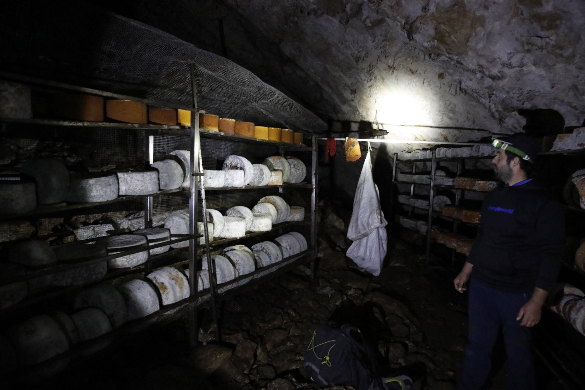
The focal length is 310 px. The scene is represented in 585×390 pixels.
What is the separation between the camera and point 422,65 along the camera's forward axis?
11.5 ft

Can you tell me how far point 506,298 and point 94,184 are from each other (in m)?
3.09

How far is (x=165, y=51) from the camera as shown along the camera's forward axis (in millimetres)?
2596

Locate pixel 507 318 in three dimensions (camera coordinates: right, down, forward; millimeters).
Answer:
(1491, 854, 2119)

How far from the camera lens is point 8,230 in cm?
256

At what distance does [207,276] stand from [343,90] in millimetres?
3509

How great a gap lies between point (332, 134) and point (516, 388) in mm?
4784

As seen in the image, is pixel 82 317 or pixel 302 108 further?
pixel 302 108

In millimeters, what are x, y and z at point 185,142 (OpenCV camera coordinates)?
(-1330, -644, 3783)

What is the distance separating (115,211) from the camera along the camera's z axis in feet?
10.8

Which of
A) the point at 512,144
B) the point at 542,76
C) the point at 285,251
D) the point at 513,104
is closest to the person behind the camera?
the point at 512,144

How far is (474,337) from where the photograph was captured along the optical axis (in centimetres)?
229

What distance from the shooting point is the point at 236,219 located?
12.3ft

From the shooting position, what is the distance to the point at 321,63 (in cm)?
458

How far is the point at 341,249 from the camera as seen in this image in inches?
226

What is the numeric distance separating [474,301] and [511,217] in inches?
27.3

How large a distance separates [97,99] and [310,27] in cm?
277

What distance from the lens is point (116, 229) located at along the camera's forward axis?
320 centimetres

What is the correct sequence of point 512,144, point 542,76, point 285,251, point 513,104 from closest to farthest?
1. point 512,144
2. point 542,76
3. point 513,104
4. point 285,251

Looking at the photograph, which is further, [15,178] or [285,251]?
[285,251]

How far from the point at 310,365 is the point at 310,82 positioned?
4534 mm

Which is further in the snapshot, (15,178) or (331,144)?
(331,144)

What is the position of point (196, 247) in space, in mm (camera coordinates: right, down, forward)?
(-952, 525, 3029)
